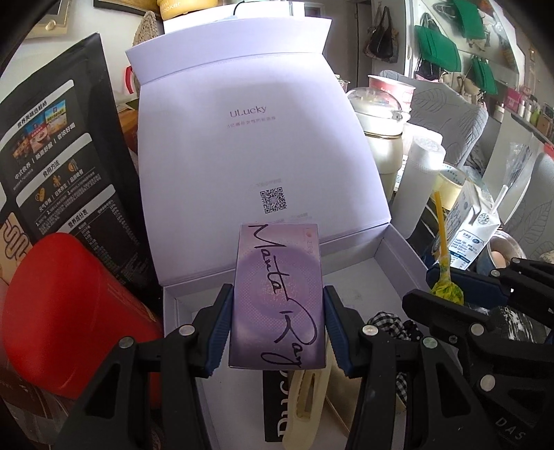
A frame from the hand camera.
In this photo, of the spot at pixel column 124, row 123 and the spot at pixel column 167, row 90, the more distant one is the spot at pixel column 124, row 123.
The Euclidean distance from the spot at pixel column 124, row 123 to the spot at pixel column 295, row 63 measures 291 mm.
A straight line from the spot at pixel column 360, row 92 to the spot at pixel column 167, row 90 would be 218 mm long.
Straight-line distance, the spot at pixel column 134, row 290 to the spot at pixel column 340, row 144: 248 mm.
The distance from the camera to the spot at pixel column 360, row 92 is 196 mm.
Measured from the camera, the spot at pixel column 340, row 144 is 184 mm away.
